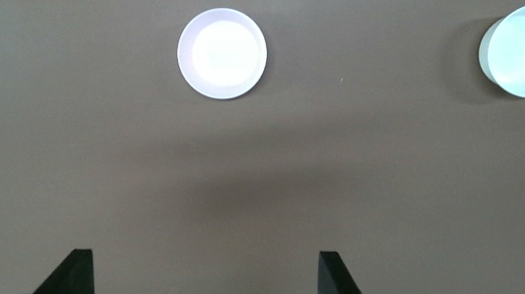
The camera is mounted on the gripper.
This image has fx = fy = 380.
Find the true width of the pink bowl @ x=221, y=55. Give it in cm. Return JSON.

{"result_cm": 12.2}

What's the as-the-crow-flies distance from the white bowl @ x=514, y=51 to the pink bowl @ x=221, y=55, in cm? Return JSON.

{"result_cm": 40.5}

